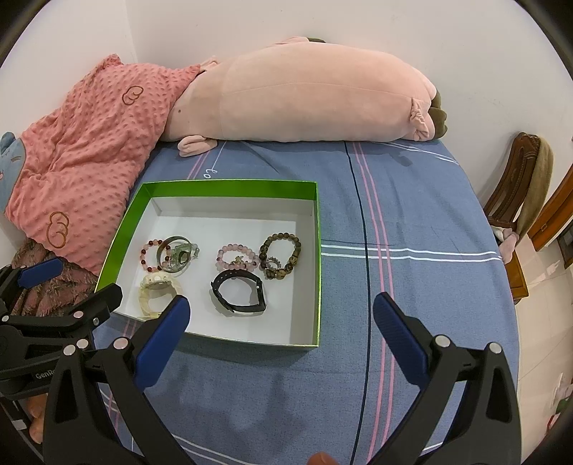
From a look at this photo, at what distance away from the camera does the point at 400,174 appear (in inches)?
16.09

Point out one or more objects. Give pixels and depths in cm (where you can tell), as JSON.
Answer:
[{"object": "wooden chair", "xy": [516, 200]}, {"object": "brown bead bracelet", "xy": [281, 256]}, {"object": "black watch", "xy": [238, 292], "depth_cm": 28.2}, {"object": "cream watch", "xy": [158, 292], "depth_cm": 27.5}, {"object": "green-walled box", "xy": [229, 186], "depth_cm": 30.5}, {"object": "pink bead bracelet", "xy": [236, 258]}]

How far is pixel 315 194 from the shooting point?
0.947 feet

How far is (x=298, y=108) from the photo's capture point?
14.78 inches

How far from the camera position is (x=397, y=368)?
216 mm

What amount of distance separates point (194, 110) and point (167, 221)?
10.28 inches

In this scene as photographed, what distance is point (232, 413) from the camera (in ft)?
0.633

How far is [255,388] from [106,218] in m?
0.358

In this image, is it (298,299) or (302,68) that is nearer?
(298,299)

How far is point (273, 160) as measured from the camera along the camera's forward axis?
420 millimetres

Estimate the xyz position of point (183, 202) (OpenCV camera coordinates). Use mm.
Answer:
(-162, -52, 334)

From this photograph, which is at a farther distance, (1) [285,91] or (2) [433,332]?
(1) [285,91]

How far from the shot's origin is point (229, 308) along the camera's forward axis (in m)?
0.254

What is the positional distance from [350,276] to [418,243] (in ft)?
0.462

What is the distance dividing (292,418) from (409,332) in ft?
0.703

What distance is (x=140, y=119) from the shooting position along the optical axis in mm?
359

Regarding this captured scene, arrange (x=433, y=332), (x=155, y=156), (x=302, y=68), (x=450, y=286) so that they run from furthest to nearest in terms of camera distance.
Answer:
1. (x=155, y=156)
2. (x=302, y=68)
3. (x=450, y=286)
4. (x=433, y=332)

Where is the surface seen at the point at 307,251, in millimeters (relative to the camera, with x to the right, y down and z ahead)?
(35, 25, 311)
